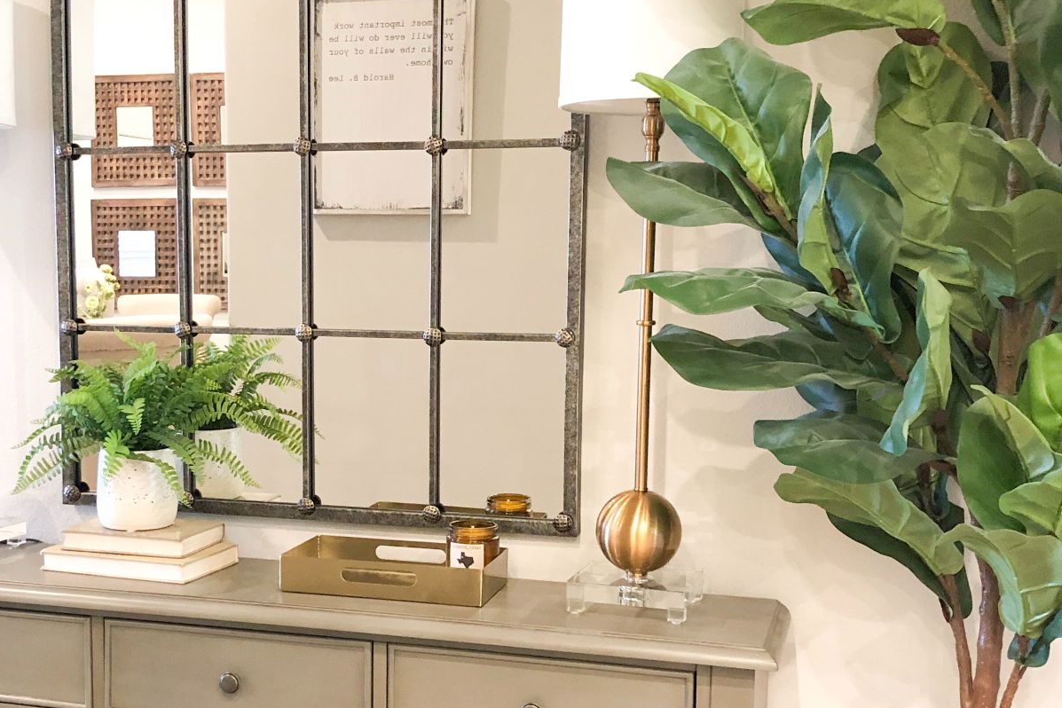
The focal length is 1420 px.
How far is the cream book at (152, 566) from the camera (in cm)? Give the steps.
Edges: (42, 567), (238, 558)
True size ≈ 29.5 cm
Apparent size = √((238 - 42)² + (567 - 558)²) = 196 px
Depth = focal length · true size / apparent size = 1420 · 29.5 / 196 = 213.7 cm
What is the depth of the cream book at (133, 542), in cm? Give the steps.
Edges: (63, 539), (224, 537)
True size ≈ 24.3 cm
Apparent size = √((224 - 63)² + (539 - 537)²) = 161 px
Depth = focal length · true size / apparent size = 1420 · 24.3 / 161 = 214.3 cm
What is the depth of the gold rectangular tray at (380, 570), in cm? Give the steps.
Edges: (280, 567), (507, 574)
True size ≈ 32.1 cm
Apparent size = √((507 - 280)² + (574 - 567)²) = 227 px
Depth = focal length · true size / apparent size = 1420 · 32.1 / 227 = 200.8 cm
